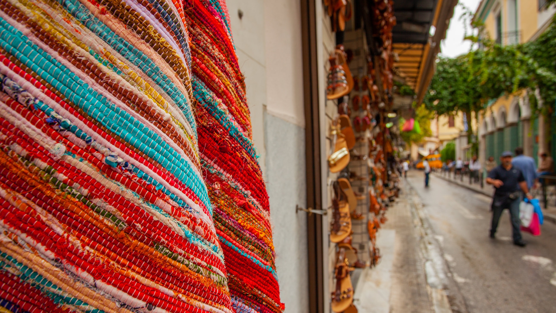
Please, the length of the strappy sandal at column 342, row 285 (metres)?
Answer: About 0.26 m.
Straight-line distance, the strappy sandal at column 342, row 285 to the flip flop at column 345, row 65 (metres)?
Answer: About 0.93 m.
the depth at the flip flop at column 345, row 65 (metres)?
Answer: About 1.59 m.
